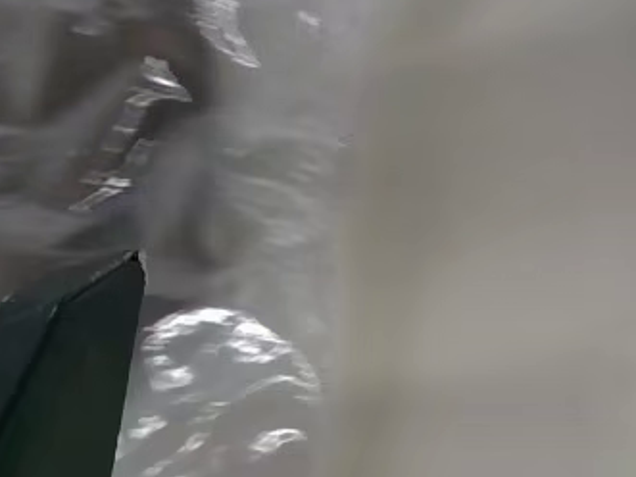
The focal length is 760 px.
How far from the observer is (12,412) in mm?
66

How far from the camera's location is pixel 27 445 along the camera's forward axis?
2.66 inches

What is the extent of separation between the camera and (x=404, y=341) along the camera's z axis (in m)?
0.148

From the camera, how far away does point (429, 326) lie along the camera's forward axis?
0.148 m

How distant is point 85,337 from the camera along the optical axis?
0.081 m

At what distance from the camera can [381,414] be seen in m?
0.143
